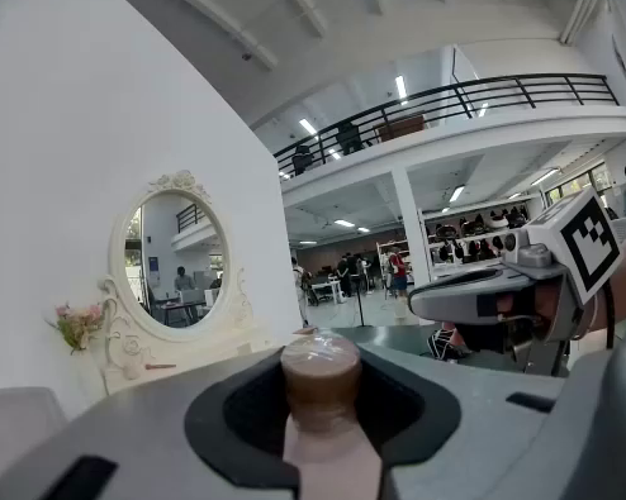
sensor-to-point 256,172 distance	1.3 m
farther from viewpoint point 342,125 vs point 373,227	Point 373,227
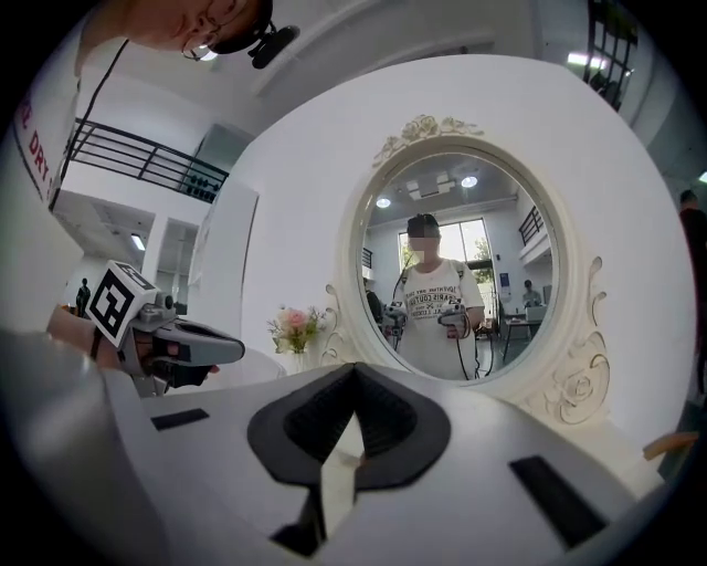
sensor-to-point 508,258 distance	0.3 m
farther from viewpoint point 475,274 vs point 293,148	Point 293,148
